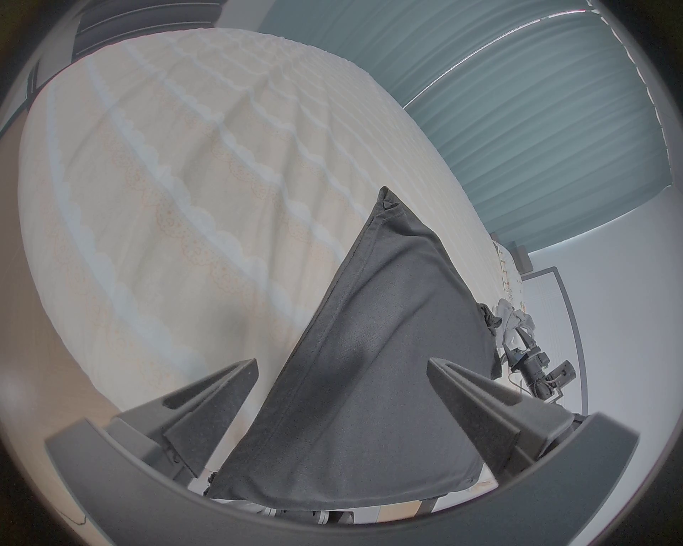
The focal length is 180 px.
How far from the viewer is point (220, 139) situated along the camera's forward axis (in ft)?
0.431

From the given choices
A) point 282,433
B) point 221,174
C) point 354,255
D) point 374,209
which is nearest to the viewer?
point 282,433

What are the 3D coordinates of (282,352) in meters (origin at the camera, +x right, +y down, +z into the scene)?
(-0.041, 0.056, 0.122)

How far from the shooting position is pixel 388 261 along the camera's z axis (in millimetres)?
218

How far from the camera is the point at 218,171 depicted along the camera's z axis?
0.415 feet

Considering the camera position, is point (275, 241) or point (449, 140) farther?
point (449, 140)

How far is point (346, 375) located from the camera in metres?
0.140

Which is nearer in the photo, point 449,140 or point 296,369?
point 296,369

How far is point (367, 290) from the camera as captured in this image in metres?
0.185

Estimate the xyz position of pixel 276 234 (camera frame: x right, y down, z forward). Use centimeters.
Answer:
(-5.3, -3.1, 14.5)

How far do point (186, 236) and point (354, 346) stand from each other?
0.155 meters

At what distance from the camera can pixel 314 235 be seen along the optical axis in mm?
169

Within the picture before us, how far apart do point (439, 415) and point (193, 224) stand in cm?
34.9

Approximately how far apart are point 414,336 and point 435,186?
0.508m

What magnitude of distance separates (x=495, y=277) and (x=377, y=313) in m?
0.962

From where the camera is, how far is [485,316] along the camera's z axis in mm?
426

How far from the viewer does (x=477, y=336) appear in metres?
0.354

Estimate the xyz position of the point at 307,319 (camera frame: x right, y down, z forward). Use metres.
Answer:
(-0.026, 0.036, 0.141)

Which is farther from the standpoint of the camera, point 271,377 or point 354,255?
point 354,255

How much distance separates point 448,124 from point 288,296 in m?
1.645

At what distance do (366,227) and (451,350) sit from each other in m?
0.241

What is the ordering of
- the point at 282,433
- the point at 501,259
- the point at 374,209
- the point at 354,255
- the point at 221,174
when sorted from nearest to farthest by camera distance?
the point at 282,433, the point at 221,174, the point at 354,255, the point at 374,209, the point at 501,259

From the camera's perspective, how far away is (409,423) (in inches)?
6.48
